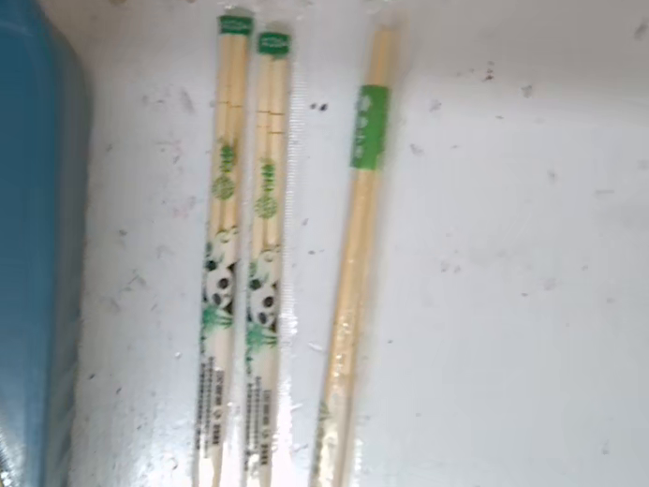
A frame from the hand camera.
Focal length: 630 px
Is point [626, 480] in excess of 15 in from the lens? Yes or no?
No.

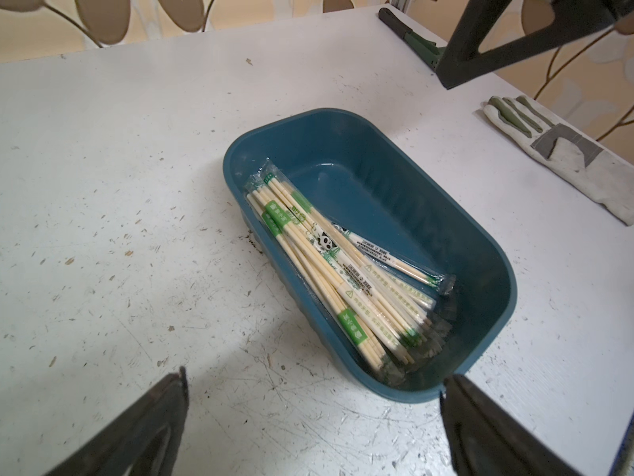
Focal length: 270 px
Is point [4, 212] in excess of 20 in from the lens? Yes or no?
No.

